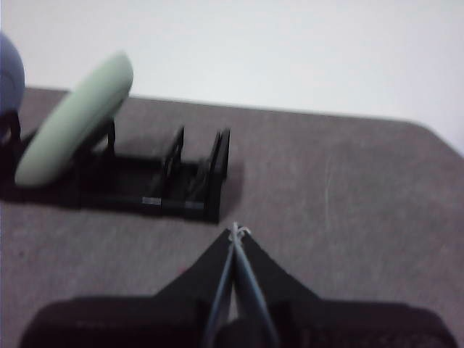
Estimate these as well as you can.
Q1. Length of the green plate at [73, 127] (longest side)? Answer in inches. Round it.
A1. Judging from the image, the green plate at [73, 127] is about 7 in long.

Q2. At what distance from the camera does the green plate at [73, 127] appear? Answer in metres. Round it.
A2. The z-distance from the camera to the green plate at [73, 127] is 0.32 m.

